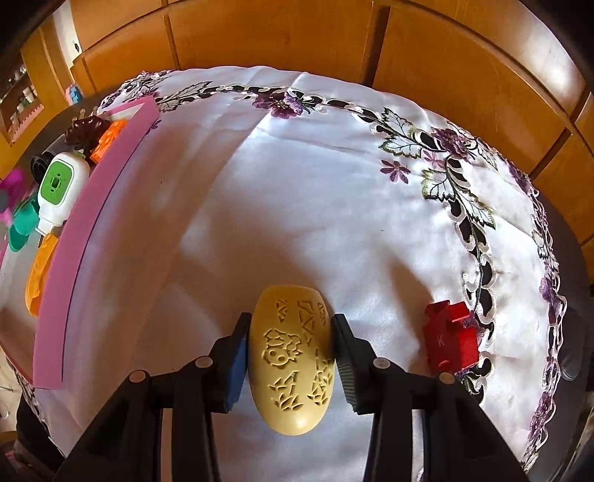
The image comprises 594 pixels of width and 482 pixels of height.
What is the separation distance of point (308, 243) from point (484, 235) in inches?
6.63

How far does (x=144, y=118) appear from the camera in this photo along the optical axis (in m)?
0.172

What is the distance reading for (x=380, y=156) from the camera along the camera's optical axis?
0.594ft

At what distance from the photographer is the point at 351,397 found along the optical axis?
0.236 ft

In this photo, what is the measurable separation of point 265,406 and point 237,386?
22 millimetres

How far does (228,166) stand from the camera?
16.5cm

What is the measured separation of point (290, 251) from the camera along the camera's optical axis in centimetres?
14.1

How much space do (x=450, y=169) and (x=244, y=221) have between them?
0.211 m

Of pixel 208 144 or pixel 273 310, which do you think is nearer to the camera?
pixel 273 310

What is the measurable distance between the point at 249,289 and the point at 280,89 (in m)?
0.242

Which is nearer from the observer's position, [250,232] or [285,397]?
[285,397]

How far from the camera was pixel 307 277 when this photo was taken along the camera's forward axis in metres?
0.135

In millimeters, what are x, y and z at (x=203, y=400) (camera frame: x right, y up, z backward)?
(-28, -45, -59)

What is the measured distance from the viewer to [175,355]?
11.1cm

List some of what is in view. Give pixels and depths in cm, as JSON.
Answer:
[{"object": "red block", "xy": [449, 341], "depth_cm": 9.6}, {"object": "white cloth", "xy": [297, 185], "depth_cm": 16.2}]

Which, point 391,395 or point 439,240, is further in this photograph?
point 439,240

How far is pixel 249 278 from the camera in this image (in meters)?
0.133

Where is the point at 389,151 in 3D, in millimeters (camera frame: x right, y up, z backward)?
(92, 102, -185)
